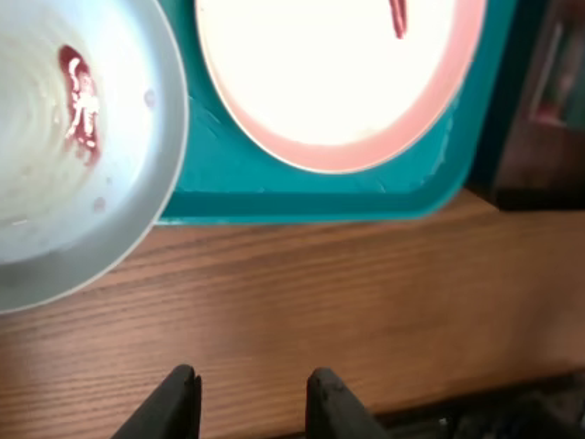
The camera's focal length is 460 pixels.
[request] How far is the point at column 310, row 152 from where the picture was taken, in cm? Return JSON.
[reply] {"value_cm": 28.7}
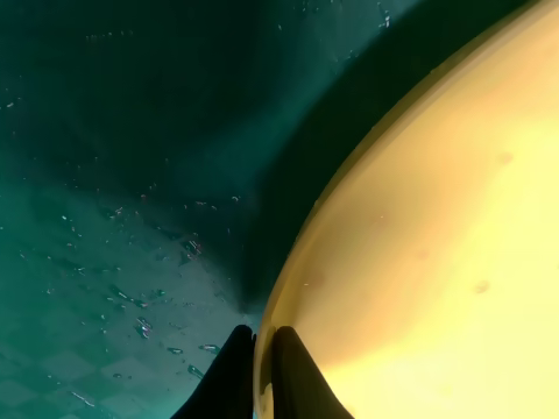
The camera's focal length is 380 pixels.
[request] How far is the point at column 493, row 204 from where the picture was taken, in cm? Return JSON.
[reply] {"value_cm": 9.8}
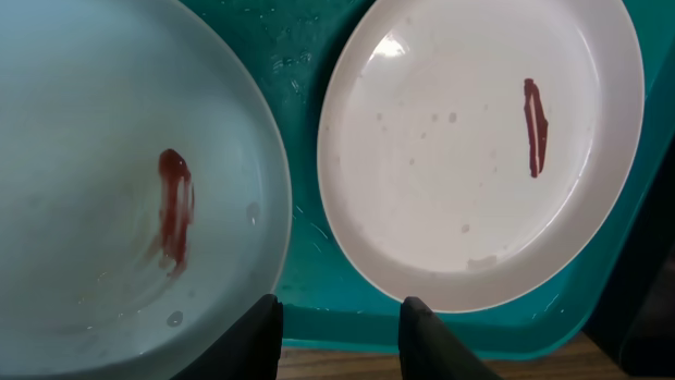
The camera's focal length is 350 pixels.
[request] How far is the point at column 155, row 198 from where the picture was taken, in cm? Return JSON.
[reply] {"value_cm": 15.4}
